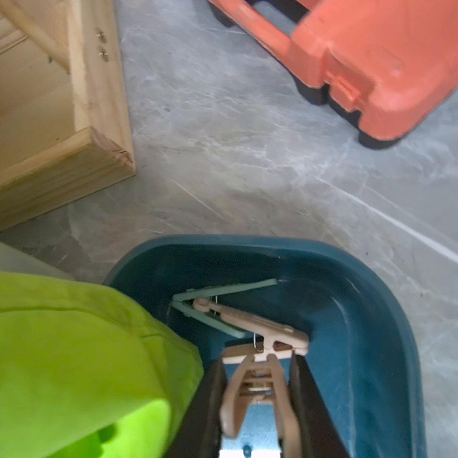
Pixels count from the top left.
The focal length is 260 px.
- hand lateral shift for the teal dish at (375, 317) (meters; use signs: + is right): 0.062
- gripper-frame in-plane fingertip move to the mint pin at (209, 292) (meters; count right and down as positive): [-0.031, 0.033]
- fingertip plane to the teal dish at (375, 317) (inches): 1.5
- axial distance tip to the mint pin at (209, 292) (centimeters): 8.4
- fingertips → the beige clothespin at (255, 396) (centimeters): 0.7
